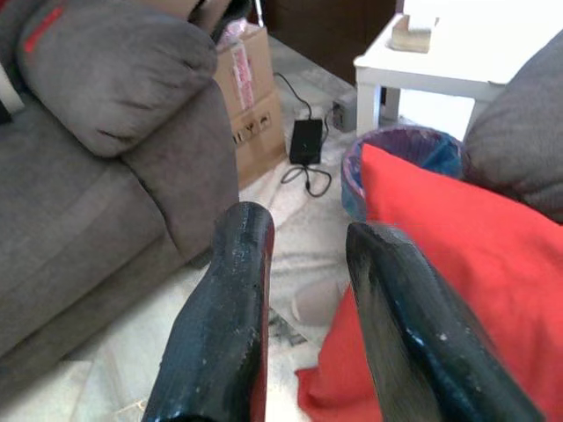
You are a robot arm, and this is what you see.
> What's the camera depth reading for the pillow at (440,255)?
I'd estimate 34.4 centimeters.
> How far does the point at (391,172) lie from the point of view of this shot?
About 40.3 centimeters from the camera.
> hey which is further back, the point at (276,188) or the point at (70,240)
My answer is the point at (276,188).
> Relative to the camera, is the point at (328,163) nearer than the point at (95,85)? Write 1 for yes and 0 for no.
0
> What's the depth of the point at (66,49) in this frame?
61.6 centimeters.
